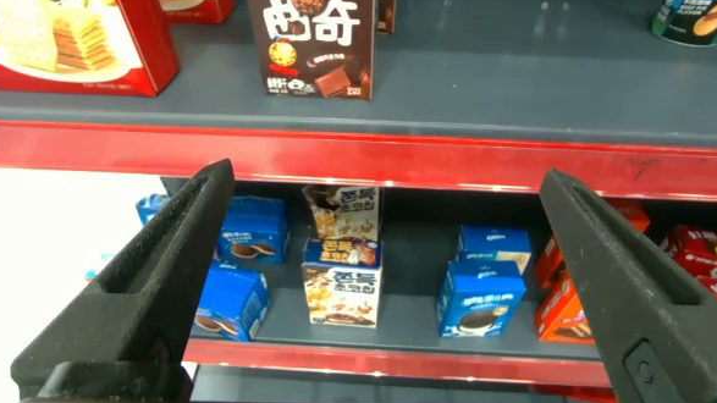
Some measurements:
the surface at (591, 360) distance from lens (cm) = 55
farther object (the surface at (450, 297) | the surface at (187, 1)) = surface at (450, 297)
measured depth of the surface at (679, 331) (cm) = 7
